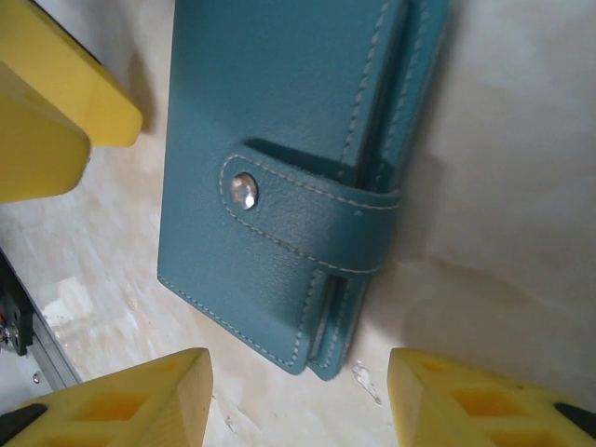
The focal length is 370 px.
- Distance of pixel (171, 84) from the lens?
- ~11.4 cm
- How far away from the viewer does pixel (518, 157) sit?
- ~7.4 cm
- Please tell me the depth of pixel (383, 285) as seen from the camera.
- ~9.8 cm
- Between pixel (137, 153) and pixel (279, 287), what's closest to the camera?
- pixel (279, 287)
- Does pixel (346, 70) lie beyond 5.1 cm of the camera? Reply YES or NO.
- YES
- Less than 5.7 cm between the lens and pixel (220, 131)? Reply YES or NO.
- NO
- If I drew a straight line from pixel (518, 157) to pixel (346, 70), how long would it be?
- ~4.0 cm
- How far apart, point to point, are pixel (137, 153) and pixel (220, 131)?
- ~7.8 cm
